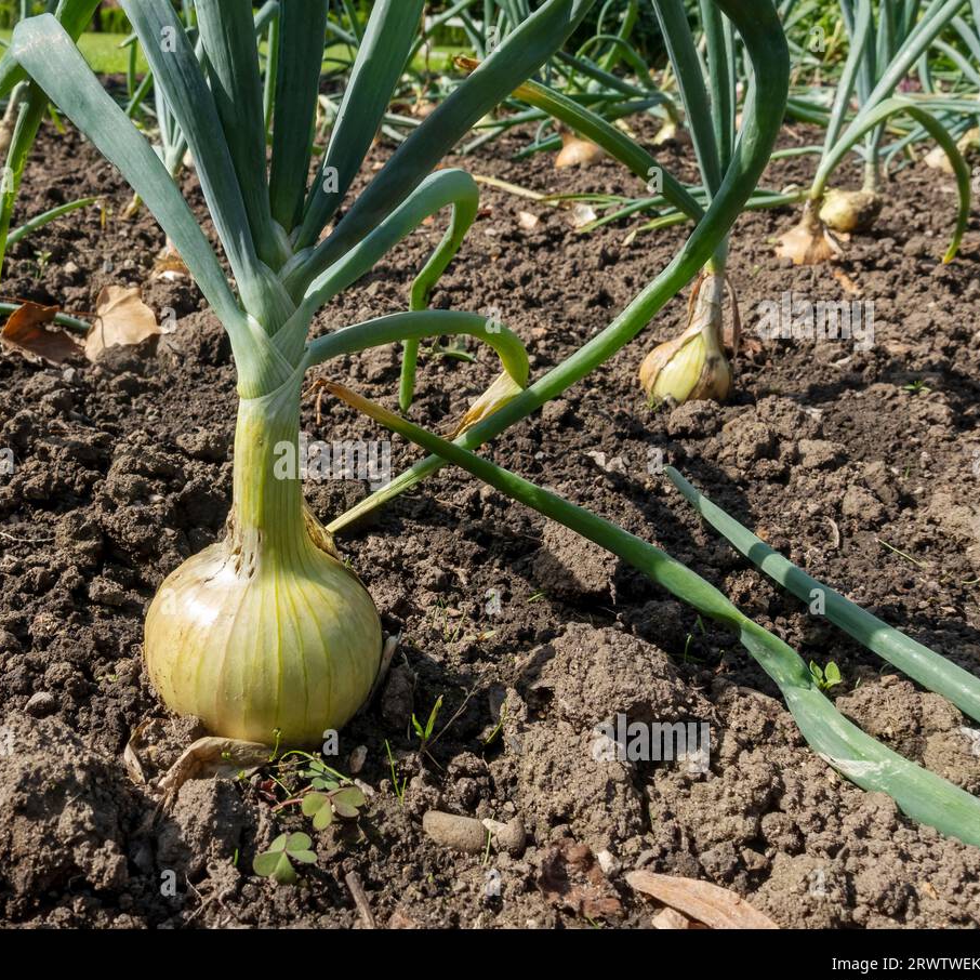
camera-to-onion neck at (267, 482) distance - 0.490 m
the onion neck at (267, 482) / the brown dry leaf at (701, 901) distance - 0.212 m
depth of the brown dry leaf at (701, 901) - 0.475 m
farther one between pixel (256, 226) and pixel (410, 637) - pixel (410, 637)
